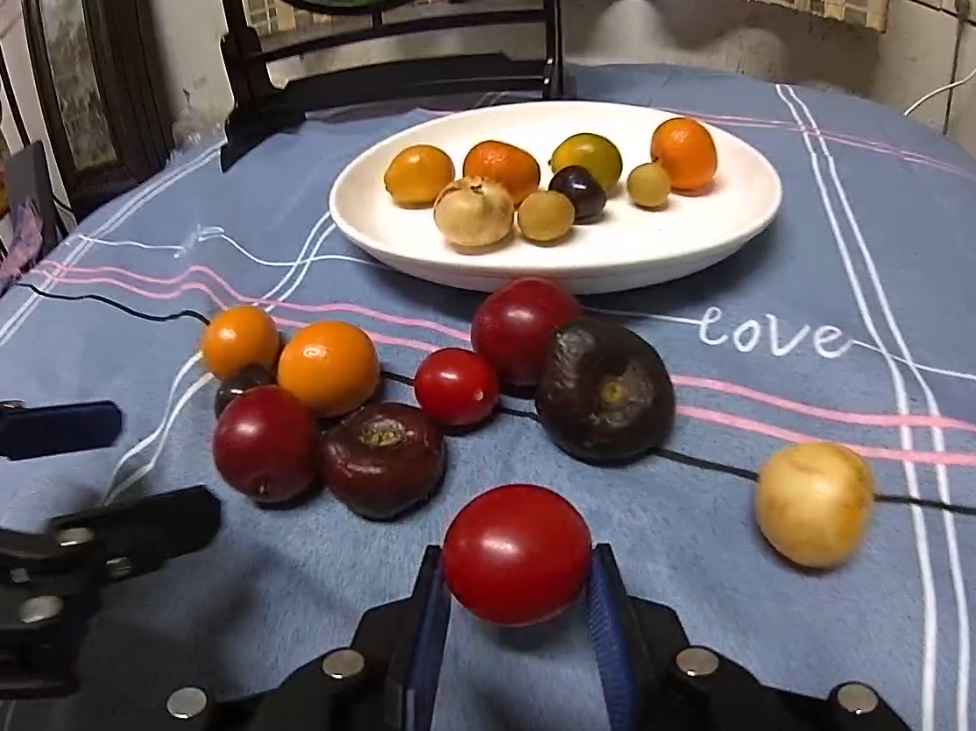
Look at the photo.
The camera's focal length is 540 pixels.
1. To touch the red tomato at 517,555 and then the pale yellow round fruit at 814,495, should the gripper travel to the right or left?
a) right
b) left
a) right
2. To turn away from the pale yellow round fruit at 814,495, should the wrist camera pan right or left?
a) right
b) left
b) left
